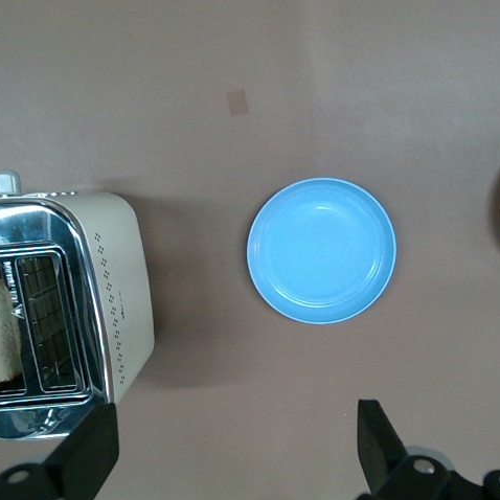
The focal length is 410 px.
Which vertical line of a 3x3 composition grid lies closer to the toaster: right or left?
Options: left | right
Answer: left
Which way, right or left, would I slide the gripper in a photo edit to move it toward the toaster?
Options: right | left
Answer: left
